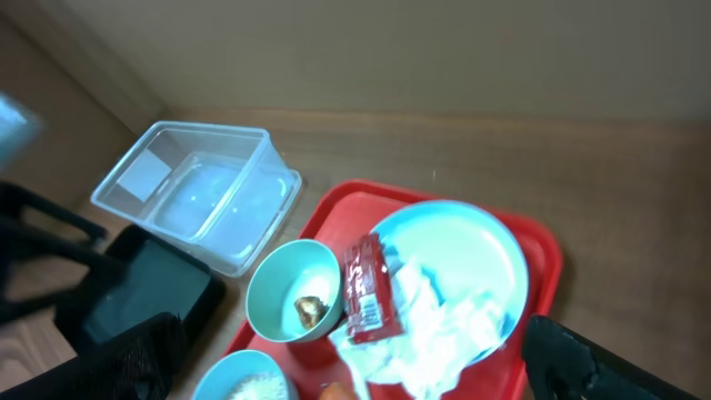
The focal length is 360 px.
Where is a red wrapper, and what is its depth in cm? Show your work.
Position in the image: (373, 323)
Edges: (354, 247), (376, 339)
Size in the image = sqrt((376 - 354)^2 + (339 - 247)^2) = 95 px
Real size: about 9.9 cm
Distance = focal length * real size / size in the image = 360 * 9.9 / 95 = 37.5 cm
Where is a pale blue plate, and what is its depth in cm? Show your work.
Position in the image: (442, 232)
Edges: (393, 213), (526, 296)
Size in the image = sqrt((526 - 393)^2 + (296 - 213)^2) = 157 px
Real size: about 16.8 cm
Distance = focal length * real size / size in the image = 360 * 16.8 / 157 = 38.5 cm
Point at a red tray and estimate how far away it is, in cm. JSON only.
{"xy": [359, 201], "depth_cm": 49.7}
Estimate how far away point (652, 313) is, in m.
0.303
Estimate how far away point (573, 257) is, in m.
0.353
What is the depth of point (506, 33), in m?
0.388
